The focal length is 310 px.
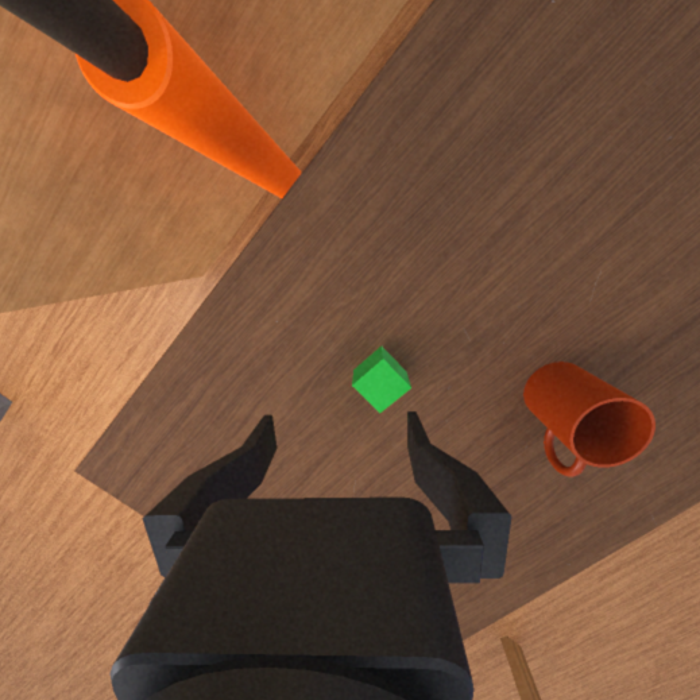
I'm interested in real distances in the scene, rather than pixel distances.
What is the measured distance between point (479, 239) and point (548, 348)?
0.15m

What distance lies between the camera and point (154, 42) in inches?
10.77

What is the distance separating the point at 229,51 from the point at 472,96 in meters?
0.50

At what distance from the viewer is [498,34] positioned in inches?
10.74

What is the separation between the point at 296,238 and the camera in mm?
337

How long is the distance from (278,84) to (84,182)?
489 mm

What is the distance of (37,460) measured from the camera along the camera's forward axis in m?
1.57

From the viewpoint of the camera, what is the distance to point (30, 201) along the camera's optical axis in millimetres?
455

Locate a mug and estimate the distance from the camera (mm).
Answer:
(599, 430), 336 mm

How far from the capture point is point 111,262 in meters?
0.71

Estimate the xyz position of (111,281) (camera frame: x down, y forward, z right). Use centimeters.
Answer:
(-16.7, 76.0, -57.4)

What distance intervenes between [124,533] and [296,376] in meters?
1.98

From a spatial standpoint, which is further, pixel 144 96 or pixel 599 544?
pixel 599 544

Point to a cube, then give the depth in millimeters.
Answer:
(381, 379), 335 millimeters

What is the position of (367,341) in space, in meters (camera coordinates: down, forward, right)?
(-0.010, 0.370, 0.022)

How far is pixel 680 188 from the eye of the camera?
0.989 feet

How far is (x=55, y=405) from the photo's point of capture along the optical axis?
57.70 inches

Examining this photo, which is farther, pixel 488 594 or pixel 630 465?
pixel 488 594

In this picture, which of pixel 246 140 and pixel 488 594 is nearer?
pixel 246 140
